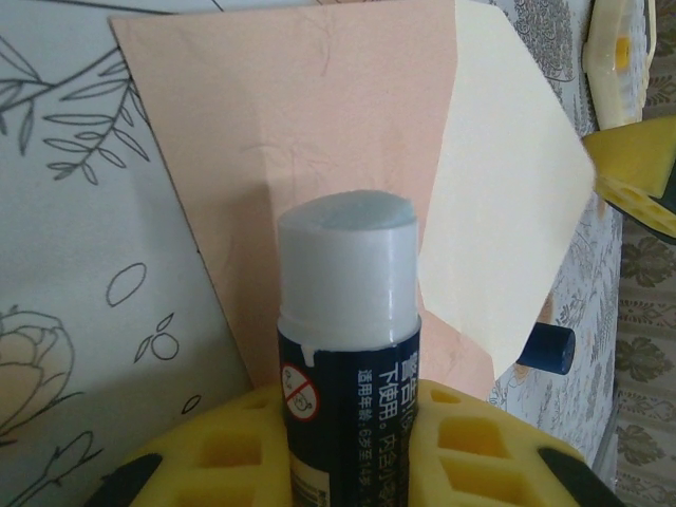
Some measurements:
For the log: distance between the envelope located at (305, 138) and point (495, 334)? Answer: 13.5 cm.
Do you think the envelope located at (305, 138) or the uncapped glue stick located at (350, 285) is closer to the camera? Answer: The uncapped glue stick.
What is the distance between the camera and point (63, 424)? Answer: 6.4 cm.
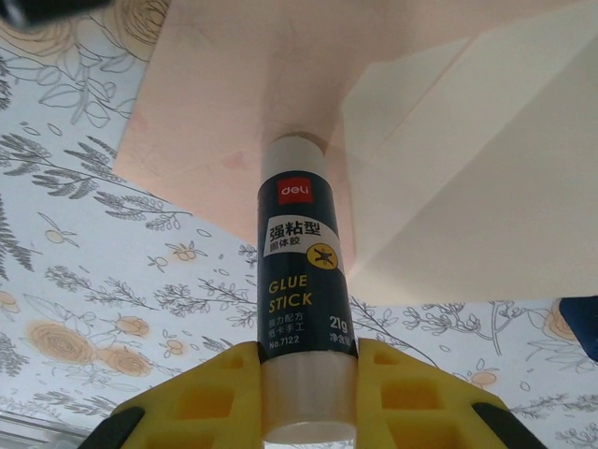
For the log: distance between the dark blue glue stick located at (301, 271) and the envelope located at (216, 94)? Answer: 7.4 cm.
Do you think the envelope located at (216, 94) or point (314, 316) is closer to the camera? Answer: Point (314, 316).
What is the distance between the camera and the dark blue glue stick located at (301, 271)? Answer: 9.2 cm.
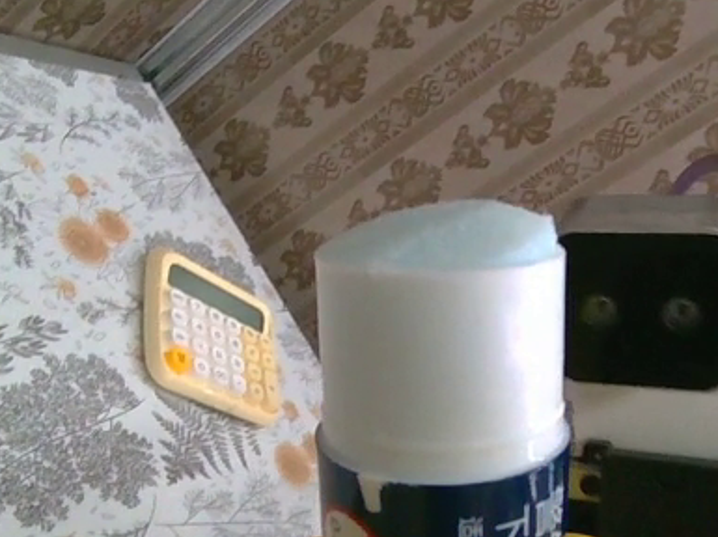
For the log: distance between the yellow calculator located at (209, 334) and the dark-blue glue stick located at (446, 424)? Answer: 52.9 cm.
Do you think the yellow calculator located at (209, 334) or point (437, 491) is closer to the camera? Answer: Point (437, 491).
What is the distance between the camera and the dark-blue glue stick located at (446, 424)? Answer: 5.9 cm.
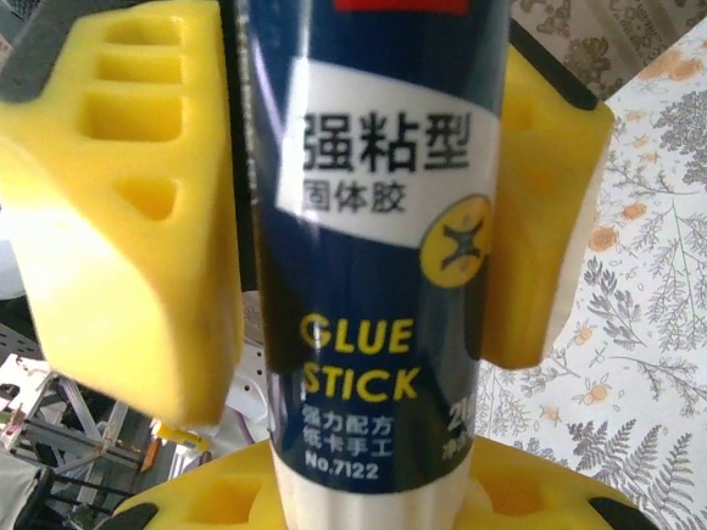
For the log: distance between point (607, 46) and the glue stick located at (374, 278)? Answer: 71.5 cm.
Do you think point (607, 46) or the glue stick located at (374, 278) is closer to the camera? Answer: The glue stick located at (374, 278).
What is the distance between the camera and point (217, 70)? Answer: 6.4 cm.
